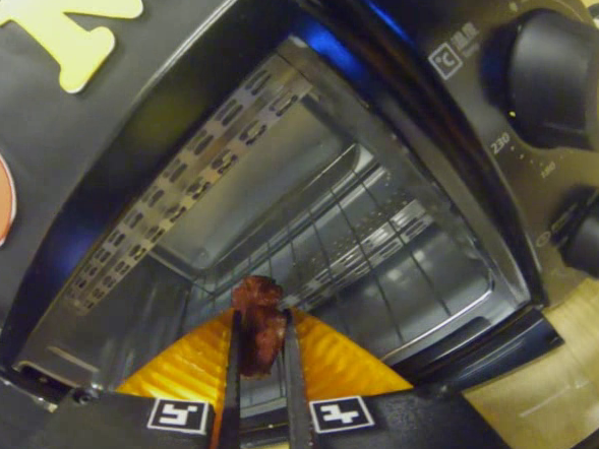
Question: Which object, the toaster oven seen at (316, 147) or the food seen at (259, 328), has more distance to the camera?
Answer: the toaster oven

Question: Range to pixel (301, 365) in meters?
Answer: 0.10 metres

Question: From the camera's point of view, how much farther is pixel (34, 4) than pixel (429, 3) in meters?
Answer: 0.21 metres

